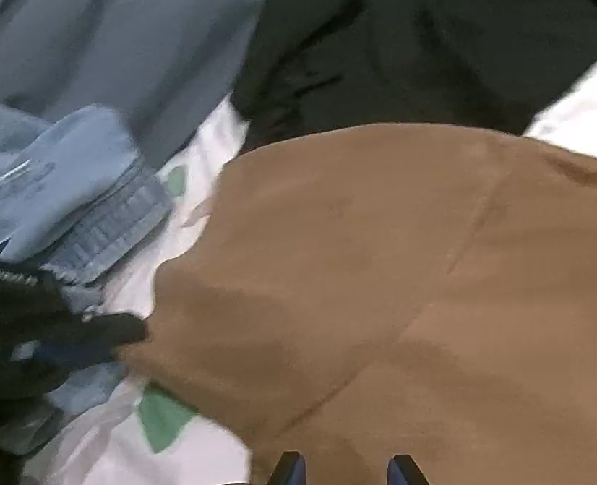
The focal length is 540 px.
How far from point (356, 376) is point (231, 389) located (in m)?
0.06

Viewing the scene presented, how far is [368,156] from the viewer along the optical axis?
0.31 metres

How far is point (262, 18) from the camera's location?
41.8 cm

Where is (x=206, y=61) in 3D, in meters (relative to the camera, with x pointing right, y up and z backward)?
(-0.078, 0.152, -0.432)

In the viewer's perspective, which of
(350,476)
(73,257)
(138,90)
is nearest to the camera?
(350,476)

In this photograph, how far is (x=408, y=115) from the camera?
0.32m

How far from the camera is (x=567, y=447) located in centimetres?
18.5

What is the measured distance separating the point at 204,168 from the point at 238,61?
9.6 centimetres

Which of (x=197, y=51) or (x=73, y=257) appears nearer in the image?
(x=73, y=257)

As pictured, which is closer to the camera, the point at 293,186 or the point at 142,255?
the point at 293,186

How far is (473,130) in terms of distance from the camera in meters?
0.30

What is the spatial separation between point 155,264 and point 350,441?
20.6 centimetres

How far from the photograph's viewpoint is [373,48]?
1.128ft

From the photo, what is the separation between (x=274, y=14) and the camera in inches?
16.21

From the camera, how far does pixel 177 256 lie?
13.65 inches

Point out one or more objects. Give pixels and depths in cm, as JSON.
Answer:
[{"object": "brown garment", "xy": [542, 297], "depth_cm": 23.4}, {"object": "crumpled black garment", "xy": [419, 43], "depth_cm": 32.5}]

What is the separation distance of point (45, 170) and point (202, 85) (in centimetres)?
15.3

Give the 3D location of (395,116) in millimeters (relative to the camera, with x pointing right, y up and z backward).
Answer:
(57, 78, -321)
